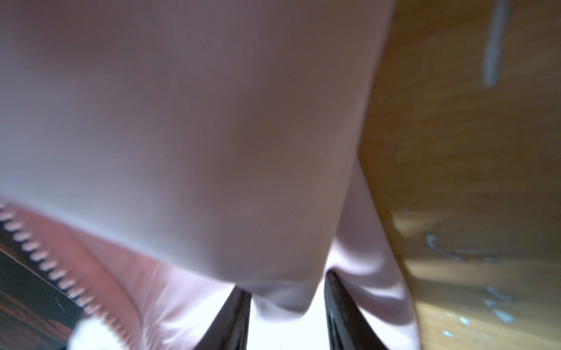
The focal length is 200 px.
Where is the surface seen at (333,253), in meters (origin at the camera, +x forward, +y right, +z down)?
(0.077, 0.019, 0.029)

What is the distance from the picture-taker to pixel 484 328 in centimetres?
6.7

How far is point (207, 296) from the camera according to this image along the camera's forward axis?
0.128 m

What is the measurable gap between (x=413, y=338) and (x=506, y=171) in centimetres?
8.7

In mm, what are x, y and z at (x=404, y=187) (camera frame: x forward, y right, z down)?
(52, 32, 4)

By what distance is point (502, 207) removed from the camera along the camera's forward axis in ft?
0.145

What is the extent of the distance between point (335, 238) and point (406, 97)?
0.167ft

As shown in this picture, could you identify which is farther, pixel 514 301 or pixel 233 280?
pixel 233 280

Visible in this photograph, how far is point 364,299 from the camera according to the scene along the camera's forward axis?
8.2 cm

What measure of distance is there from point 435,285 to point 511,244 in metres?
0.028

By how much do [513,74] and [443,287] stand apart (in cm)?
6.3

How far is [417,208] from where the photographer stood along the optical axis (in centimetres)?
5.4

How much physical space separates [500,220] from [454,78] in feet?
0.114

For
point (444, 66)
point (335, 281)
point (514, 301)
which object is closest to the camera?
point (444, 66)

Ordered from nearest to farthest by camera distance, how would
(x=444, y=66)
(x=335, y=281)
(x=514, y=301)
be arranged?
(x=444, y=66) → (x=514, y=301) → (x=335, y=281)

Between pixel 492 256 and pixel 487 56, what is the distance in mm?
48

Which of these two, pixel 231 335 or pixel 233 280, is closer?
pixel 231 335

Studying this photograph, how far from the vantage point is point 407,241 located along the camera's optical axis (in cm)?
6.2

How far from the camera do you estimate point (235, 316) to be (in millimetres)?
67

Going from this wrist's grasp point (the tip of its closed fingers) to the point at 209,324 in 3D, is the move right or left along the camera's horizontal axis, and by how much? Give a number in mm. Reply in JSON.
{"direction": "left", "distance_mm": 24}

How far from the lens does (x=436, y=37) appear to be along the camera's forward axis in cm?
3.4

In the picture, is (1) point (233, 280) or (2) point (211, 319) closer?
(2) point (211, 319)

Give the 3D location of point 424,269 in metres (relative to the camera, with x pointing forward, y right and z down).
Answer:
(0.065, 0.046, 0.030)

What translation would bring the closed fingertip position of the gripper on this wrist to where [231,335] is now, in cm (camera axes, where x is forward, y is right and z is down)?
(-3.4, -1.6, -0.4)

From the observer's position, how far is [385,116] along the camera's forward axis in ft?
0.146

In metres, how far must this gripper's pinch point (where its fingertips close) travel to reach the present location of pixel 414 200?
0.070
